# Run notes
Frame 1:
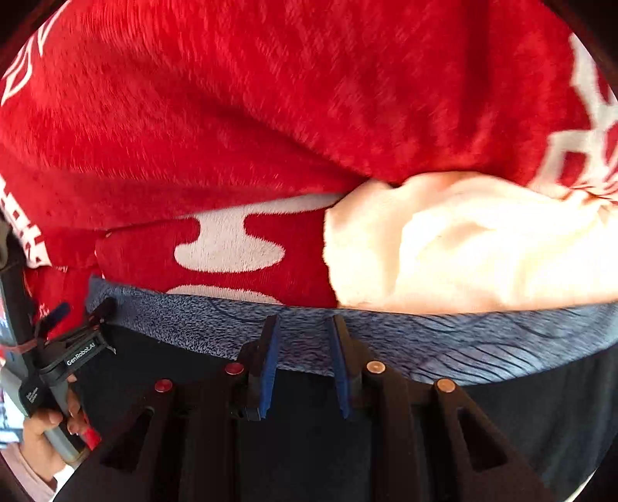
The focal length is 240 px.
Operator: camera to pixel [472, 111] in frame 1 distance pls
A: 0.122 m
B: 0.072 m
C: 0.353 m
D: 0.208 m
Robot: B
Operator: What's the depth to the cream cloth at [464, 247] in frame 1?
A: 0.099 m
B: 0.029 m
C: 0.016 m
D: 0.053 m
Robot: A
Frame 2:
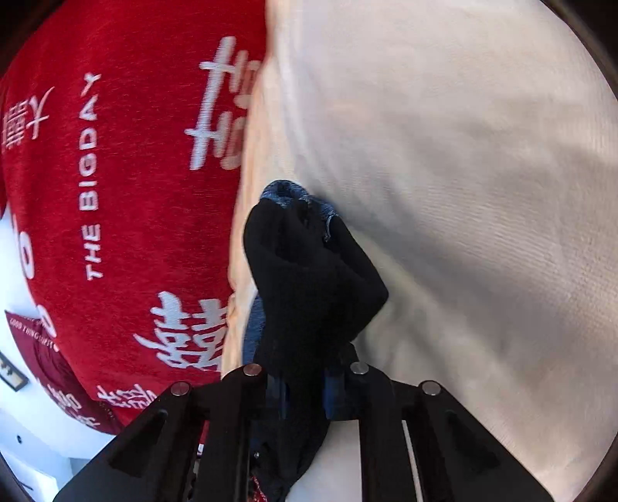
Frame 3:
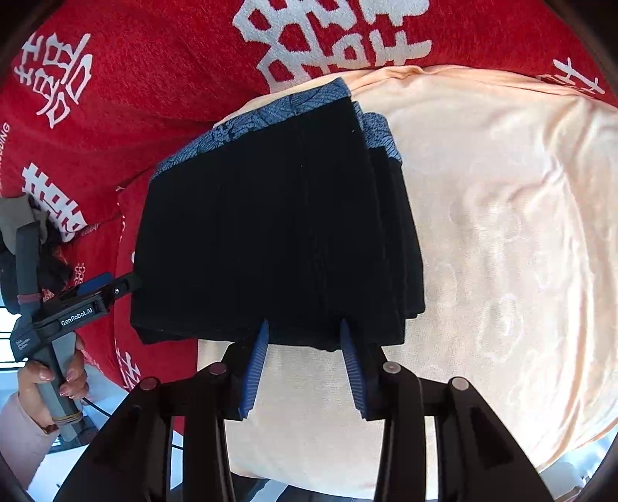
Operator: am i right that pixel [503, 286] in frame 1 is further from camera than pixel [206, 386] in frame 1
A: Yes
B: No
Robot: A
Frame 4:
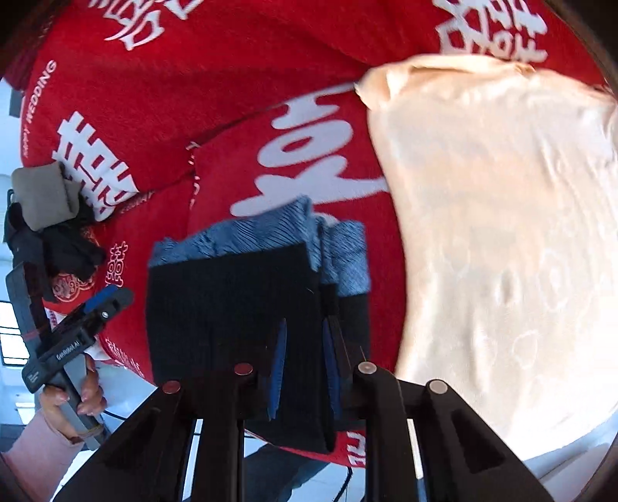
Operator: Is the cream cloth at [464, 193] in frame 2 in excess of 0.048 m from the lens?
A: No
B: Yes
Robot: B
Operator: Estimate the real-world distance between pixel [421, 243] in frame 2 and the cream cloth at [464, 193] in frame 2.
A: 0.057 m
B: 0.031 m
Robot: B
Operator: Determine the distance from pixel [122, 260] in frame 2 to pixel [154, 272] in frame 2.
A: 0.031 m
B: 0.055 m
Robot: B
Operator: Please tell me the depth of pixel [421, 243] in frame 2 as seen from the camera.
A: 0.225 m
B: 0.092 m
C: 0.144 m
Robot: B
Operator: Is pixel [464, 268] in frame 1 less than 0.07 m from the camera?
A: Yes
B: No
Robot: B
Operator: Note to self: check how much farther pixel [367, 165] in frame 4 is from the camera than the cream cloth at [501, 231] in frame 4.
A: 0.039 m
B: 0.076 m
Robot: B
